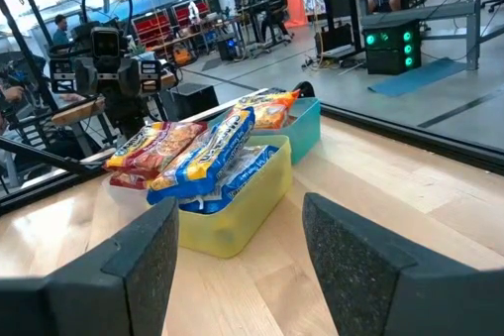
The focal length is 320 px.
* **offset to the yellow container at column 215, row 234, gripper frame (mm; positive means right and up and forward):** (-4, -142, 200)
